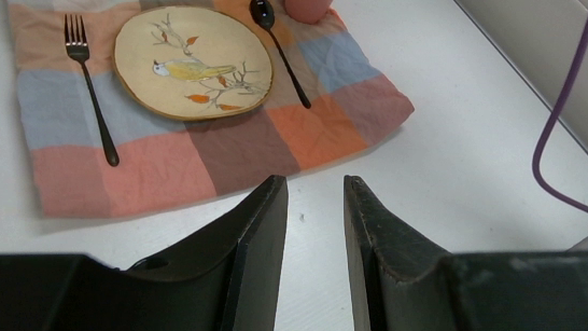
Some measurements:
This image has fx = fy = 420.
Q1. Which sits closer to the camera, the dark fork or the dark spoon, in this frame?
A1. the dark fork

Q2. Hey, how wide's the plate? Don't use digits.
A2. eight inches

Q3. Give me the direct distance from the dark spoon seen at (260,8) to the handle seen at (109,150). Don't use digits.
A3. twelve inches

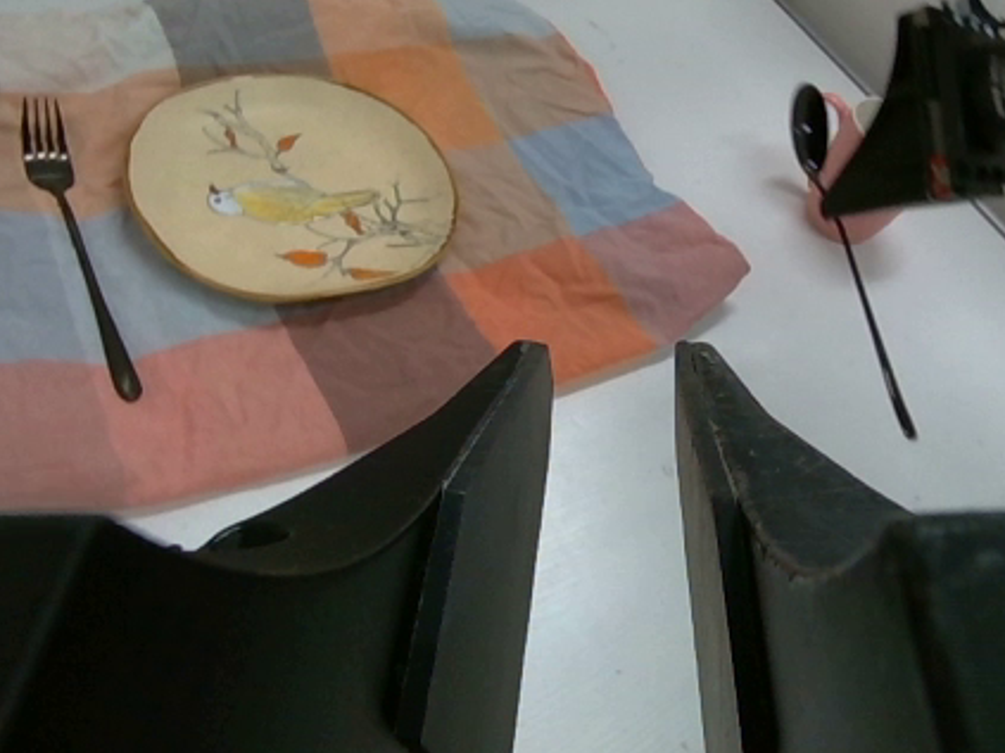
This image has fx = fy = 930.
Q4. Which sits closer to the camera, the handle seen at (122,369) or the pink mug, in this frame?
A4. the handle

Q5. Give me the direct distance from the handle seen at (122,369) to the plate seen at (286,186). Don't use digits.
A5. six inches

